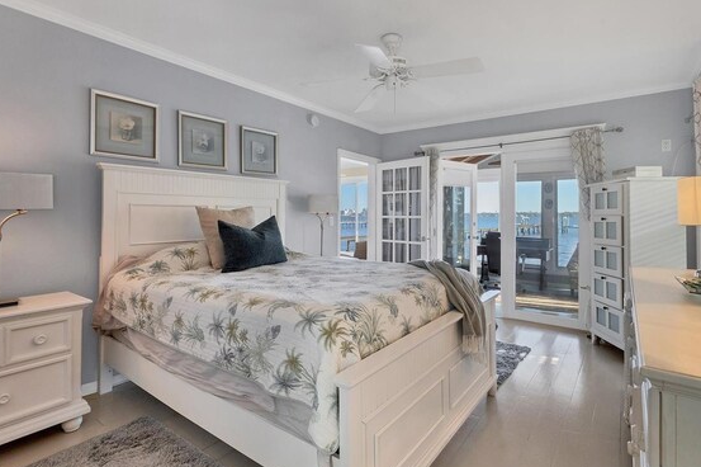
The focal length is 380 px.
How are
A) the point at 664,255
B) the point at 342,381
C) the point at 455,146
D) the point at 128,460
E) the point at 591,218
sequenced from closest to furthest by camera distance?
the point at 342,381 → the point at 128,460 → the point at 664,255 → the point at 591,218 → the point at 455,146

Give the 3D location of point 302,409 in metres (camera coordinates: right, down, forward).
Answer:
(-0.19, 0.70, 1.55)

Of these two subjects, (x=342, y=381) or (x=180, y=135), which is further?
(x=180, y=135)

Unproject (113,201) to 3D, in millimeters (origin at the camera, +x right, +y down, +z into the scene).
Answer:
(-1697, -233, 2773)

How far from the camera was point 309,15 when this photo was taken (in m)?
2.49

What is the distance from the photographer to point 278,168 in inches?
164

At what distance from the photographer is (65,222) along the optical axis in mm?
2629

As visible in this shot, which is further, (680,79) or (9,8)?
(680,79)

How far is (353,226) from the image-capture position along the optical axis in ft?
27.5

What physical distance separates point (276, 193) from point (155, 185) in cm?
124

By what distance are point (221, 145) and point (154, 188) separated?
0.81 metres

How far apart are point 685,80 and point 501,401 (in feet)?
11.4

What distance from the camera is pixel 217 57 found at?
126 inches

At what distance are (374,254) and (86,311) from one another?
147 inches

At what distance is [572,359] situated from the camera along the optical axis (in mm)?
3372

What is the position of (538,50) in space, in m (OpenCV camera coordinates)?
(1.48, -1.44, 2.98)

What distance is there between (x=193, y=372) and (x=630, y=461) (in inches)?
90.8

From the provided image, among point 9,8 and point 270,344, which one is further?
point 9,8

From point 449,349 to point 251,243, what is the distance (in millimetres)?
1612

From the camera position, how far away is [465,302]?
227 cm

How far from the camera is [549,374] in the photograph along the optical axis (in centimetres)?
305

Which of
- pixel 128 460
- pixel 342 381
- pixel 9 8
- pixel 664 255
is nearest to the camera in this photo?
pixel 342 381

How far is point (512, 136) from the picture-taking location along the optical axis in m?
4.58
